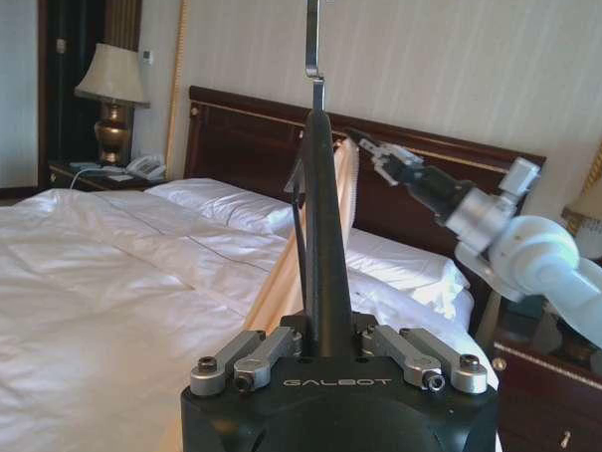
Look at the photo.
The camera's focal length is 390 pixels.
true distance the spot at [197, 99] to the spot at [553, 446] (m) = 2.39
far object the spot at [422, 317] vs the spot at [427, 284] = spot at [427, 284]
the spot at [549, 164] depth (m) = 1.64
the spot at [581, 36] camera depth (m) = 1.54
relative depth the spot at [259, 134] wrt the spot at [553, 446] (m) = 0.94
